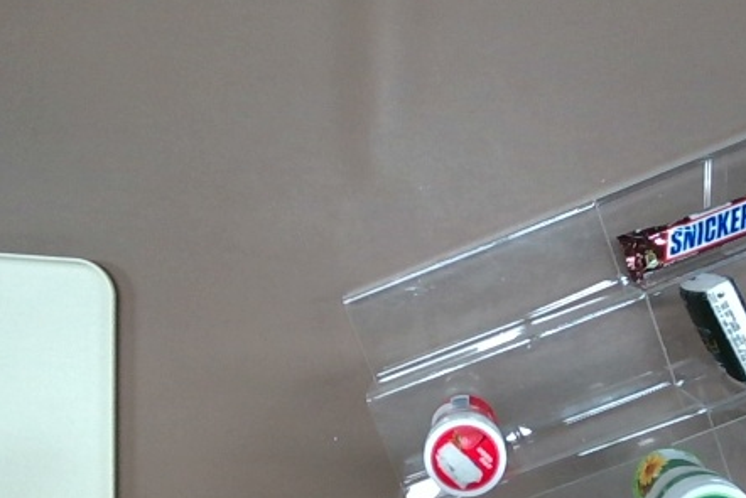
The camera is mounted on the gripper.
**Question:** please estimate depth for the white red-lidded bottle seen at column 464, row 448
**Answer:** 39.0 centimeters.

